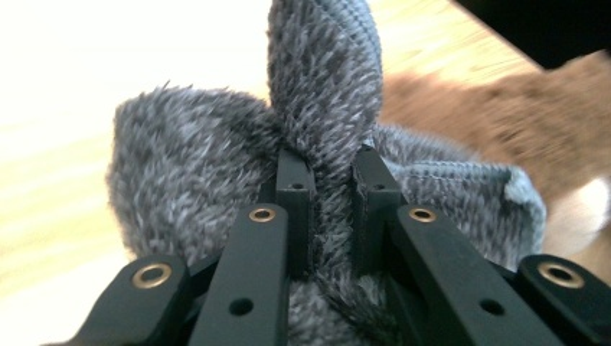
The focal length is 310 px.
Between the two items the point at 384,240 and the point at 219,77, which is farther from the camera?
the point at 219,77

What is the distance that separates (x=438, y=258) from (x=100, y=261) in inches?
7.71

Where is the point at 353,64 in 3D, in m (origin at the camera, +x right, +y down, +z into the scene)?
(0.015, -0.033, 0.094)

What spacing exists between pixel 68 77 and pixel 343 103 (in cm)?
26.5

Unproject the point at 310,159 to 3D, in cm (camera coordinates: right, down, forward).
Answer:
(0.2, -0.4, 10.0)

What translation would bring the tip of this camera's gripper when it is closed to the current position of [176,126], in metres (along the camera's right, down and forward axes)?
(-0.050, -0.012, 0.001)

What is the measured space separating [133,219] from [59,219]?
13.7 centimetres

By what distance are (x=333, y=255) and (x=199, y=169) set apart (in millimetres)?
53

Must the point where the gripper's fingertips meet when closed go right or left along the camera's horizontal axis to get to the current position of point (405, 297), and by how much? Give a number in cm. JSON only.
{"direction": "right", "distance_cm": 1.9}

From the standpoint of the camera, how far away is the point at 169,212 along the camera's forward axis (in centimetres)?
9.8

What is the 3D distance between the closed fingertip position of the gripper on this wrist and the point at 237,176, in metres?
0.030

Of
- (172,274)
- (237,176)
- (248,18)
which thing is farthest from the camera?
(248,18)

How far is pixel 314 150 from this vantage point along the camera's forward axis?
9.9 cm

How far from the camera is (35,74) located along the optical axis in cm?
24.8

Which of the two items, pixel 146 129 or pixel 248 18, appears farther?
pixel 248 18

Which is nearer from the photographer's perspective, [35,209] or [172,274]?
[172,274]

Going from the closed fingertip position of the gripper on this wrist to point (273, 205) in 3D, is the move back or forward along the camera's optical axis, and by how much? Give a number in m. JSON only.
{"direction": "back", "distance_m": 0.027}

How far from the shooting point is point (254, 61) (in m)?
0.311

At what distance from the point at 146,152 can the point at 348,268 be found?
7.5 cm

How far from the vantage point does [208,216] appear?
0.100 meters

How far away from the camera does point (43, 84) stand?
0.802ft

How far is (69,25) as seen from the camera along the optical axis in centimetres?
28.6

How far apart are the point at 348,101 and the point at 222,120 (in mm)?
49

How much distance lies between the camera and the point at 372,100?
0.099 metres

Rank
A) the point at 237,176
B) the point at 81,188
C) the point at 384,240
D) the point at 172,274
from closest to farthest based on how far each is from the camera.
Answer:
the point at 172,274
the point at 384,240
the point at 237,176
the point at 81,188

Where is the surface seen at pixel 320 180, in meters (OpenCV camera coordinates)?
(0.005, 0.002, 0.100)

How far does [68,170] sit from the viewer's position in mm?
211
